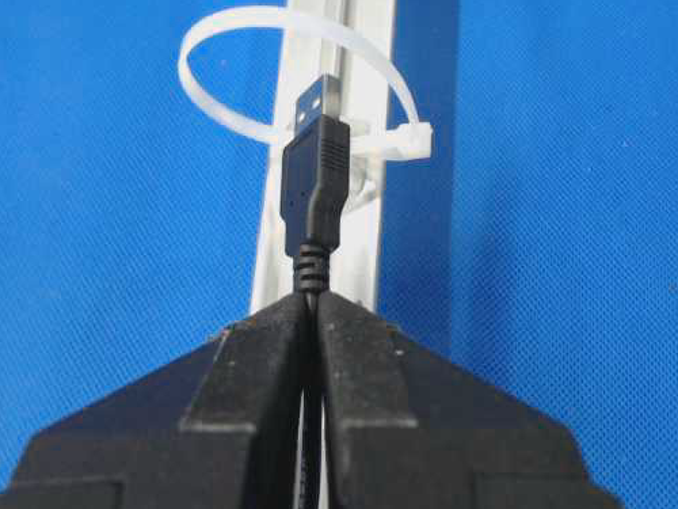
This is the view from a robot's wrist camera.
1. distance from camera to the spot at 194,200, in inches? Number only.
9.5
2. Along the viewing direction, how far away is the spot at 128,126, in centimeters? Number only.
25.1
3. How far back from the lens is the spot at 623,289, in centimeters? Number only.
23.5
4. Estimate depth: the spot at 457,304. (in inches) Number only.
9.1
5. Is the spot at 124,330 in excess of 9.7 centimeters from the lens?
yes
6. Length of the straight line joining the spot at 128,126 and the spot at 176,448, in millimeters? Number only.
178
